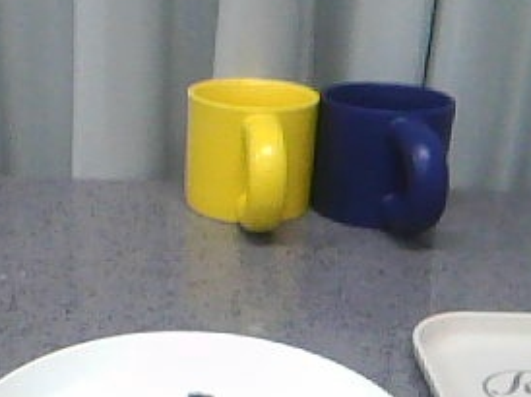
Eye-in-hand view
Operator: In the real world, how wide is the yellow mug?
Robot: 0.084 m
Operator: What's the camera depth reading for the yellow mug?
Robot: 0.598 m
